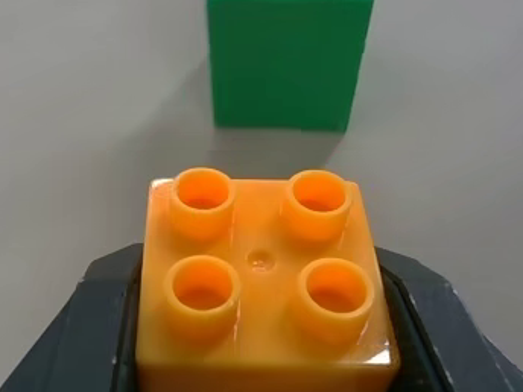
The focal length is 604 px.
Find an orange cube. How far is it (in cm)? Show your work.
Position in the image: (264, 313)
Edges: (141, 324), (391, 327)
Apparent size = sqrt((391 - 141)^2 + (327 - 324)^2) = 250 px
Actual size ≈ 3.1 cm
Distance from the camera = focal length * actual size / apparent size = 604 * 3.1 / 250 = 7.5 cm
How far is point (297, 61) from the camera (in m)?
0.125
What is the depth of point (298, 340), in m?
0.071
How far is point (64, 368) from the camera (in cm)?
6.5
